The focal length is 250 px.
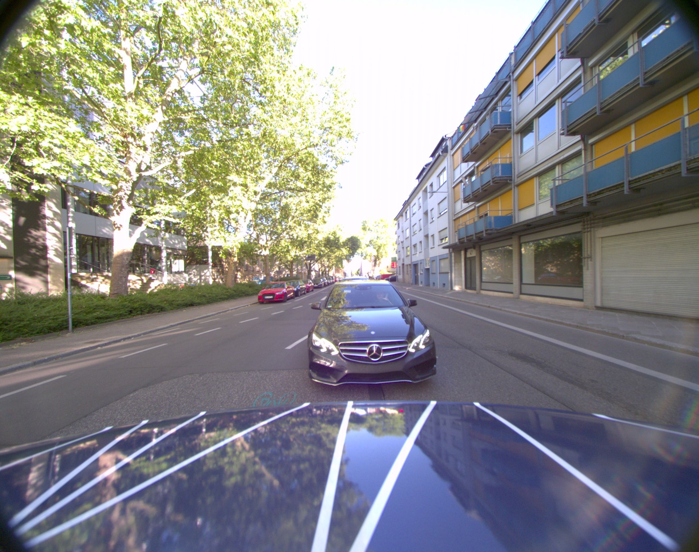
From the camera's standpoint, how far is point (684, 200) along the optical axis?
6.45 metres

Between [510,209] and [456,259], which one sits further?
[456,259]

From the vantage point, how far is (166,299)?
1249cm

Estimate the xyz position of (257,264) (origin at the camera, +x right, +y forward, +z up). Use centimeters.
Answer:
(-2338, 6148, 358)

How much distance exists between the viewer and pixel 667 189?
6.06 m

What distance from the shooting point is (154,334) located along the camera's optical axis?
8.21 metres

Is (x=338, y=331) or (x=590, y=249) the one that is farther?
(x=590, y=249)

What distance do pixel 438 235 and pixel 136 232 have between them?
23.1 m

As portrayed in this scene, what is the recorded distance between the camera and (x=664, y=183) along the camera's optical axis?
573 cm

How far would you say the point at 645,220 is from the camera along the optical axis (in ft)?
23.6

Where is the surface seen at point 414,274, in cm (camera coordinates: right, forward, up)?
(927, 3604, 58)

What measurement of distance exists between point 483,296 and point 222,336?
50.4ft

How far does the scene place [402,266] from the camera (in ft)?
145

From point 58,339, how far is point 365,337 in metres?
9.59

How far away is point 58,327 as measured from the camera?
7.25 metres

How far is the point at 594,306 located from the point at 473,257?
31.0 feet

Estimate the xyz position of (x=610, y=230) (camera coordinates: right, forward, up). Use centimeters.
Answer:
(878, 829, 164)

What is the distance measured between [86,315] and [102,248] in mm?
20243

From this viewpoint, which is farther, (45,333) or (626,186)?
(45,333)

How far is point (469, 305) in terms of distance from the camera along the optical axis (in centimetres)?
1353

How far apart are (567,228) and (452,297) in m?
7.66

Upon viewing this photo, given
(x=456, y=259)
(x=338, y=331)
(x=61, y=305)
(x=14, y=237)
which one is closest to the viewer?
(x=338, y=331)

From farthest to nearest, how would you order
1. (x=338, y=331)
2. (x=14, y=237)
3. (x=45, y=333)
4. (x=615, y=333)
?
(x=14, y=237)
(x=45, y=333)
(x=615, y=333)
(x=338, y=331)
